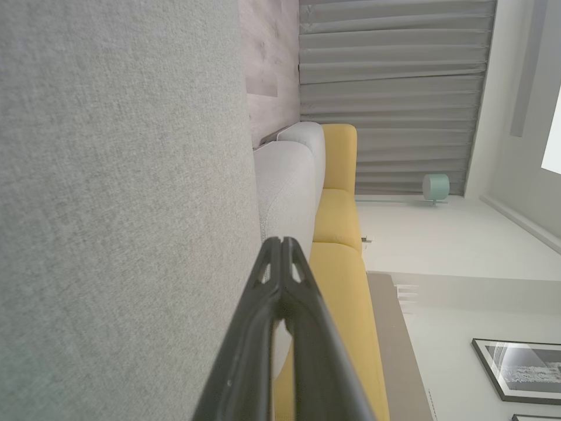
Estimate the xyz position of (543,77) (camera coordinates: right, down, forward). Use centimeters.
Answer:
(231.4, -117.6, 246.7)

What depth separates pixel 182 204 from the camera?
19.5cm

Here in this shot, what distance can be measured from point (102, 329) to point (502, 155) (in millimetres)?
3827

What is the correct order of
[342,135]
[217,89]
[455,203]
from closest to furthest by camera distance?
[217,89]
[342,135]
[455,203]

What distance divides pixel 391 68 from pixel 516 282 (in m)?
2.358

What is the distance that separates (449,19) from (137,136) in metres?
3.663

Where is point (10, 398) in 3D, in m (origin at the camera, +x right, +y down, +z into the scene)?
(-0.097, 0.068, 0.093)

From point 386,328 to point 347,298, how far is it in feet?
1.202

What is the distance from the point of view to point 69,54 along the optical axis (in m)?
0.116

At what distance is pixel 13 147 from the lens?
9.6cm

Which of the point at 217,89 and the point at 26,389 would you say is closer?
the point at 26,389

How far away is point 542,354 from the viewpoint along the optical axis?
1490 millimetres

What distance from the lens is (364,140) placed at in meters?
3.372

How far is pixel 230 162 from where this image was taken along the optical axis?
11.24 inches

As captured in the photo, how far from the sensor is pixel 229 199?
27.9cm

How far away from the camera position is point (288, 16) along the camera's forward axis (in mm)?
2548

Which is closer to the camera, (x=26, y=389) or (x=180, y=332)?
(x=26, y=389)

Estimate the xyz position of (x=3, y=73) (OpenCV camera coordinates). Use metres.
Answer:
(-0.093, -0.046, 0.092)

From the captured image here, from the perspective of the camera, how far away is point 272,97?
202.2 cm

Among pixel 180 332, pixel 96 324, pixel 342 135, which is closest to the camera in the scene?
pixel 96 324

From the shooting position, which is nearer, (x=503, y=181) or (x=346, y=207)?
(x=346, y=207)

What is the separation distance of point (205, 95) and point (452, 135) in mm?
3595

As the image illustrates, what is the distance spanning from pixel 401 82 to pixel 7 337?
3.583 meters
